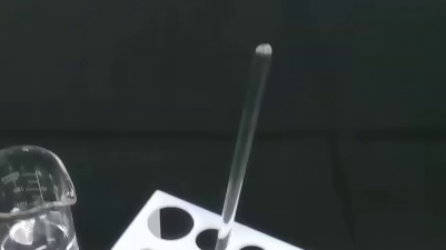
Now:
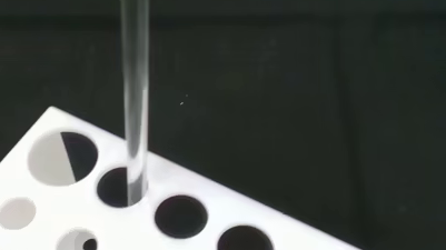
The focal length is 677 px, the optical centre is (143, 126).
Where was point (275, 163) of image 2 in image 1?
[298, 236]
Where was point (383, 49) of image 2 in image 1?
[367, 156]
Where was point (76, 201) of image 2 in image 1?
[183, 249]
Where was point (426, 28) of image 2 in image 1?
[396, 141]
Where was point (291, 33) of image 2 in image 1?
[301, 144]
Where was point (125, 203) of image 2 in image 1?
out of view
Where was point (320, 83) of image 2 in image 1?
[325, 180]
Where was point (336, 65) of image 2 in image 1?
[335, 166]
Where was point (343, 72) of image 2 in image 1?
[340, 172]
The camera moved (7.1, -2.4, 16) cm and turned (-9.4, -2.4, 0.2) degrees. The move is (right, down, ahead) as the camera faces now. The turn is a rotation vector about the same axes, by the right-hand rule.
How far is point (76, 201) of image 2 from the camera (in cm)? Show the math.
Match in image 1: (183, 249)
Lens distortion: small
Without the rotation = (183, 249) rotated by (9.4, 2.4, -0.2) degrees = (211, 137)
Disparity in x = 211 - 76 = 135 px
Pixels from centre = 211 - 143 = 68 px
Depth = (focal length * move right - pixels from centre * move ahead) / disparity = (677 * 7.1 - 68 * 16) / 135 = (4806.7 - 1088) / 135 = 3718.7 / 135 = 27.5 cm
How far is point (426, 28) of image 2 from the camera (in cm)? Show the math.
Match in image 1: (396, 141)
Lens distortion: small
Without the rotation = (396, 141) rotated by (9.4, 2.4, -0.2) degrees = (432, 28)
Disparity in x = 432 - 426 = 6 px, too small to triangulate
Estimated depth ~ 44.4 cm
